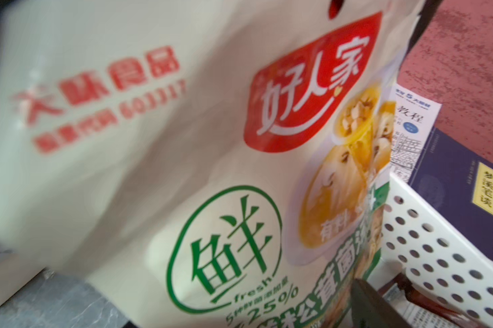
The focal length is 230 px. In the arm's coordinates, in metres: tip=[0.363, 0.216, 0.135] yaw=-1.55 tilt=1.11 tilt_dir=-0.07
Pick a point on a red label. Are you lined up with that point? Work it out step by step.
Red label: pixel (301, 87)
Spot straight below the gripper: (237, 320)
Offset right in the image ≈ -0.001 m
Offset up in the image ≈ 0.043 m
Image right, in the arm's axes = (cos(yaw), sin(yaw)) = (cos(-1.55), sin(-1.55)) = (0.021, -1.000)
Image up, in the arm's axes = (-sin(yaw), cos(yaw)) = (1.000, 0.021)
Move = offset right * image right + offset up * image up = -0.001 * (0.021, -1.000) + 0.043 * (1.000, 0.021) = (0.043, 0.002) m
Goal = tip + move = (0.363, 0.216) + (0.043, 0.002) = (0.406, 0.218) m
Length of the move = sqrt(0.043^2 + 0.002^2) = 0.043 m
Lined up (within 0.02 m)? 0.043 >= 0.02, so no
